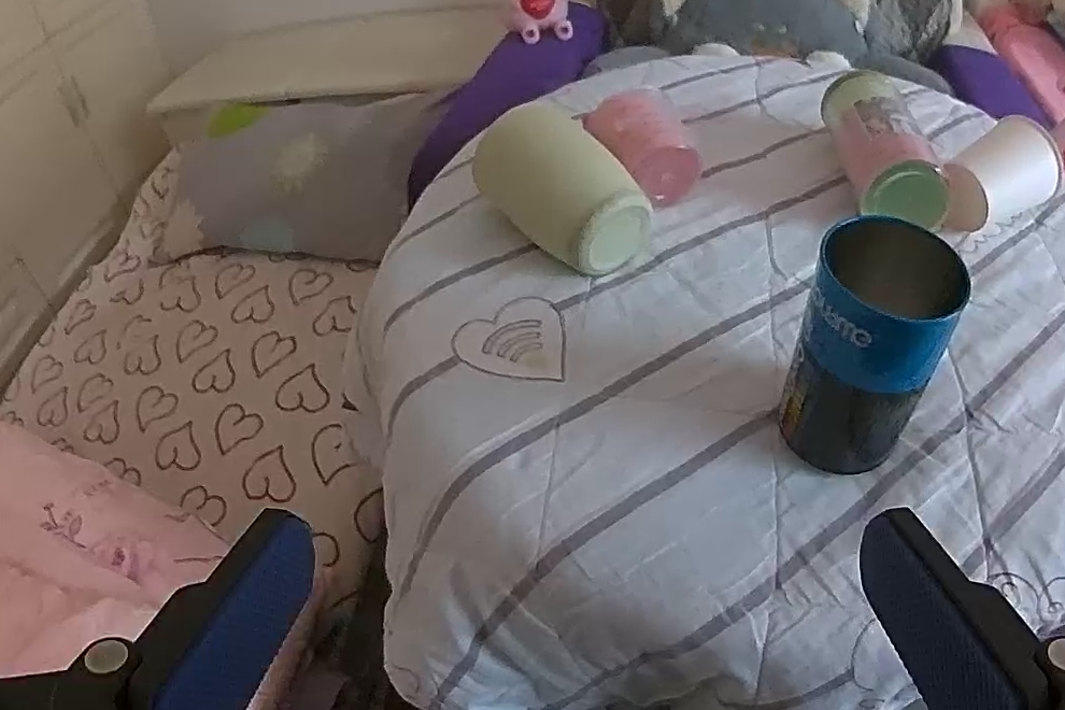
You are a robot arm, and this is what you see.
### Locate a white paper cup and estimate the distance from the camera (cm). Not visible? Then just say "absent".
(1007, 171), 38.7 cm

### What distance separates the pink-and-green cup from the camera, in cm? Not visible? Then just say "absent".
That's 39.2 cm.

